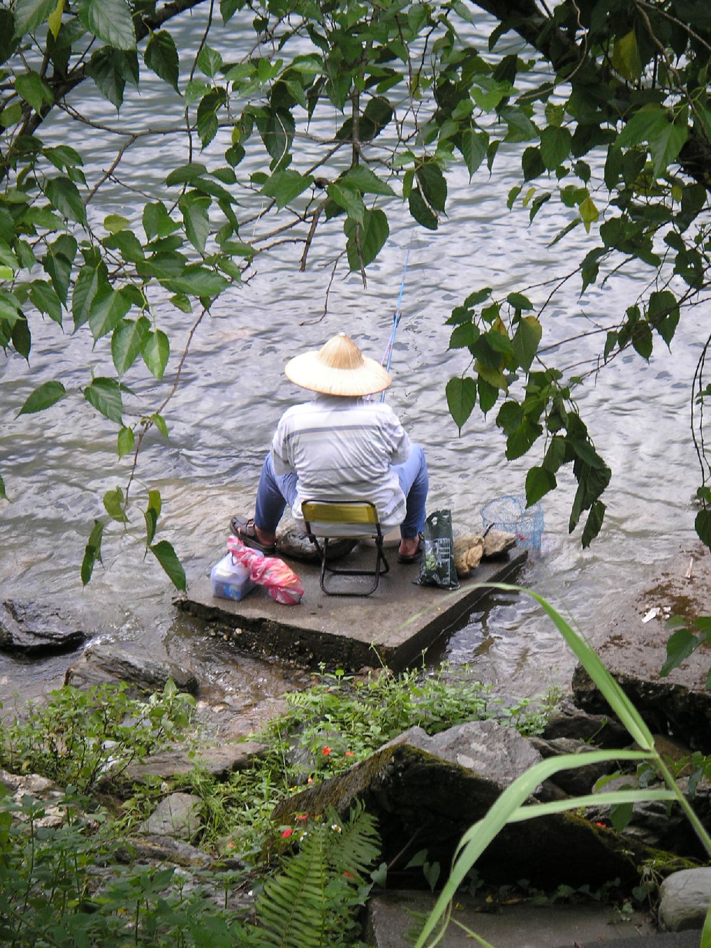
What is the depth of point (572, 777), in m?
6.250
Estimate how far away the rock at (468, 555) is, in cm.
1103.1
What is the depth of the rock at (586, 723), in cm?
734.4
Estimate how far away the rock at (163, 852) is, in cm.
580.5
